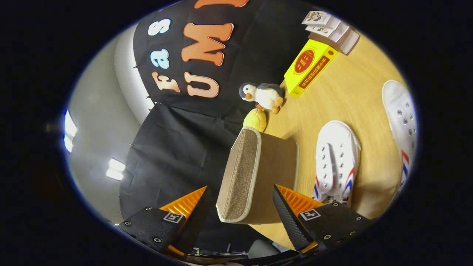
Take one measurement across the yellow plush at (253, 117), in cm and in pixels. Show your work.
Physical span ≈ 11.2 cm
Opposite edges: (246, 115), (266, 122)
Span in the image = √((266 - 246)² + (122 - 115)²) = 21 px
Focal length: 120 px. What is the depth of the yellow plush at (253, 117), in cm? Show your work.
Depth = focal length · physical span / span in the image = 120 · 11.2 / 21 = 64.0 cm
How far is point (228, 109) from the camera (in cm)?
107.6
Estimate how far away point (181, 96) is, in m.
1.008
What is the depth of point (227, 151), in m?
1.136
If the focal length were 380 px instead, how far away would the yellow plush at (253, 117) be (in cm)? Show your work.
Depth = focal length · physical span / span in the image = 380 · 11.2 / 21 = 202.7 cm
